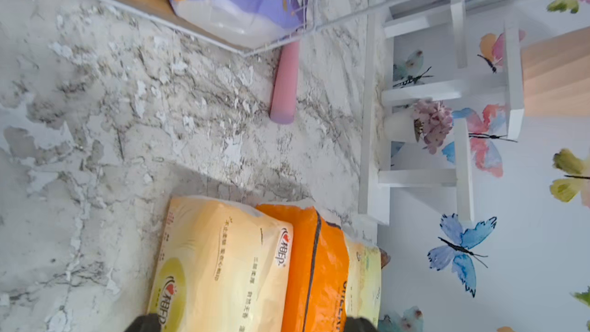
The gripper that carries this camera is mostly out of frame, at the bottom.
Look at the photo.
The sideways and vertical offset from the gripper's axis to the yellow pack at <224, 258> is 1 inch to the left and 2 inches down.
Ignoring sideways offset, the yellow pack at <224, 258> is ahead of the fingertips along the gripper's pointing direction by 3 inches.
